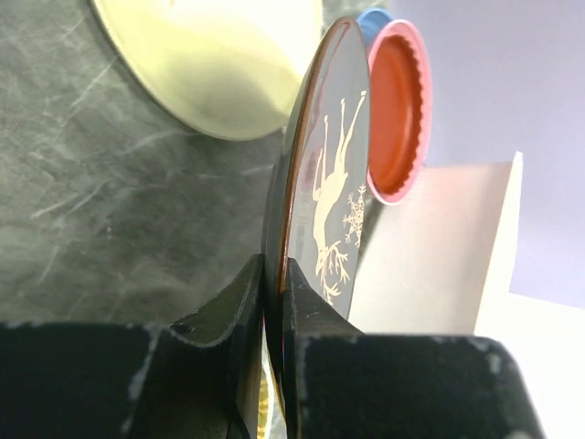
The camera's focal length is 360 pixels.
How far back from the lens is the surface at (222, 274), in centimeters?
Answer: The camera is 28.8 cm from the surface at (222, 274).
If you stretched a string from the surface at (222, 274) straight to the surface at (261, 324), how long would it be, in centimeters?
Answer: Roughly 21.2 cm.
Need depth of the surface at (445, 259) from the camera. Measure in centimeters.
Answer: The surface at (445, 259) sits about 39.4 cm away.
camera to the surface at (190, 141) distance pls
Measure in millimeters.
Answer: Around 244 mm.
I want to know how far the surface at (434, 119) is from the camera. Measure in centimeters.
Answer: 60.2 cm or so.
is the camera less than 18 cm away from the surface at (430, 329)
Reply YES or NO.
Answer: NO.
